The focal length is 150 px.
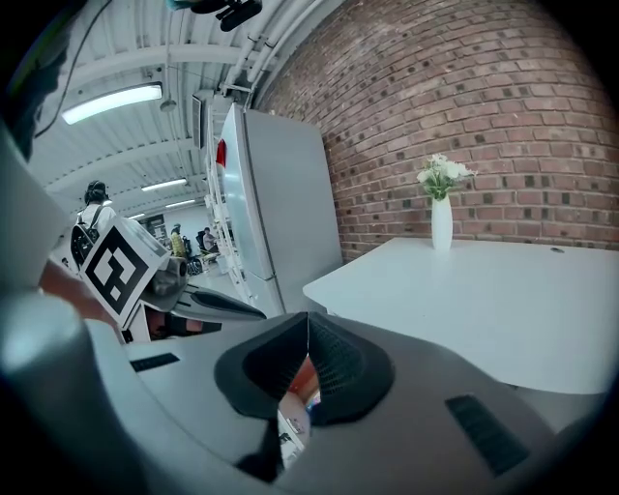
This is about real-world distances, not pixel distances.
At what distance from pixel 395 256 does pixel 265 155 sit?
704 mm

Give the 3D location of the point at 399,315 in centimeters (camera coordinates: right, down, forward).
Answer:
(16.2, 12.8, 22.3)

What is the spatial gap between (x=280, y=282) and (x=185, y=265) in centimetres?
58.2

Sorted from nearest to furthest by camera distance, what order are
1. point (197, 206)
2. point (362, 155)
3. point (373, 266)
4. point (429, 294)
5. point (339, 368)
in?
point (339, 368) → point (429, 294) → point (373, 266) → point (362, 155) → point (197, 206)

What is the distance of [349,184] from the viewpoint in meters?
0.864

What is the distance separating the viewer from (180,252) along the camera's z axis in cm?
327.1

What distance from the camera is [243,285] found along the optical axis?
3.619 feet

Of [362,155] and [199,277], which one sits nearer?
[362,155]

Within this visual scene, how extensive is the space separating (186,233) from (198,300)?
16.547 feet

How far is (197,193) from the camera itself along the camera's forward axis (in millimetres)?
3875

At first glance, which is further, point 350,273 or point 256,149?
point 256,149

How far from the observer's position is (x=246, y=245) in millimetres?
748

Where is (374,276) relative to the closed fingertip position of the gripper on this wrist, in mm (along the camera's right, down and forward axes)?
(190, 37, 280)

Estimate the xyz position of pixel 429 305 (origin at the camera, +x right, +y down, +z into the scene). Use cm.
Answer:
(22.8, 11.7, 22.0)

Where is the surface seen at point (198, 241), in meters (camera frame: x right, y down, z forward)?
(-3.398, -0.087, 3.884)

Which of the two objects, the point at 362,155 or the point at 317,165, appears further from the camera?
the point at 317,165

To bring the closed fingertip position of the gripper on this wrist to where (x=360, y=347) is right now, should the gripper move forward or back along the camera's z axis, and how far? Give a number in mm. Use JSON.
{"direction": "back", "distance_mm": 51}

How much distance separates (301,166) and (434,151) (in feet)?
2.149

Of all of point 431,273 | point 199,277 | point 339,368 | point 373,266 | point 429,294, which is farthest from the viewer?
point 199,277

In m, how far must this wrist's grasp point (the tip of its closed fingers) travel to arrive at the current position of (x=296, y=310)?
0.744

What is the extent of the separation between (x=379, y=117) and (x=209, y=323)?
38.93 inches

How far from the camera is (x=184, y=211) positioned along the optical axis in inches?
140.55

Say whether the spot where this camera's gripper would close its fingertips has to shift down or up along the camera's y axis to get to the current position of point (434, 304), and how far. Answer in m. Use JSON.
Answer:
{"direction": "down", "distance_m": 0.062}

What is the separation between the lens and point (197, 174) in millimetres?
3650

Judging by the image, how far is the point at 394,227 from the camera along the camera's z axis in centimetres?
72.0

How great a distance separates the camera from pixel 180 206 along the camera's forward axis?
3.481 metres

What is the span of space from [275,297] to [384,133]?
998 mm
